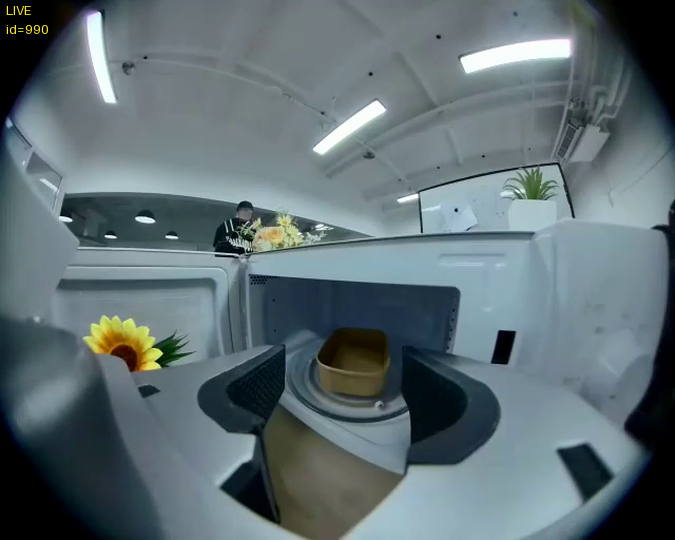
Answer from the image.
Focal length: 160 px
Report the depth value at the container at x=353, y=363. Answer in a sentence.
The container at x=353, y=363 has a depth from the camera of 28.4 cm.
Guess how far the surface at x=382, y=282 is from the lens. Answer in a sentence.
Judging by eye, the surface at x=382, y=282 is 11.3 cm from the camera.
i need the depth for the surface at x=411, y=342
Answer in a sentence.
The camera sees the surface at x=411, y=342 at a depth of 32.6 cm.
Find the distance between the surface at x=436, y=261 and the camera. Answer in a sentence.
The surface at x=436, y=261 has a depth from the camera of 9.1 cm.
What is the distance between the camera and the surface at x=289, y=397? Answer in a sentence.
In this image, the depth of the surface at x=289, y=397 is roughly 19.6 cm.
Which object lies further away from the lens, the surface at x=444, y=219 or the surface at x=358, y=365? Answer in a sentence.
As for the surface at x=444, y=219 and the surface at x=358, y=365, the farther away is the surface at x=444, y=219.
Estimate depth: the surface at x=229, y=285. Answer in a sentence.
The surface at x=229, y=285 has a depth from the camera of 22.8 cm.
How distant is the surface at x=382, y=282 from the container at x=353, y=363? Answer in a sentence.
The vector from the container at x=353, y=363 to the surface at x=382, y=282 has a length of 24.3 cm.
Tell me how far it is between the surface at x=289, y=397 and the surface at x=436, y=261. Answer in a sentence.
Taking depth into account, the surface at x=289, y=397 and the surface at x=436, y=261 are 26.0 cm apart.
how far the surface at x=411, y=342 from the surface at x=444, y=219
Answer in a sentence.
In the real scene, the surface at x=411, y=342 and the surface at x=444, y=219 are separated by 122.9 cm, point to point.
